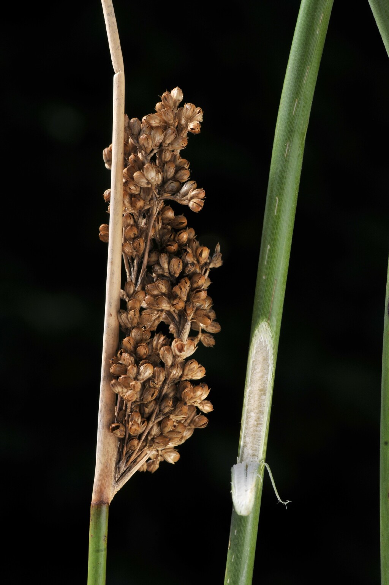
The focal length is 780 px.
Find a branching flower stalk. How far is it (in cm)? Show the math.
Location: (161, 292)
Endpoints: (155, 470), (164, 93)
Size in pixels = sqrt((164 - 155)**2 + (470 - 93)**2) = 377 px
Actual size ~ 4.1 cm
Distance = focal length * actual size / size in pixels = 780 * 4.1 / 377 = 8.5 cm
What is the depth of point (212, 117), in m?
0.114
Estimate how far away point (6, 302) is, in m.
0.110
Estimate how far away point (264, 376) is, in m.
0.086
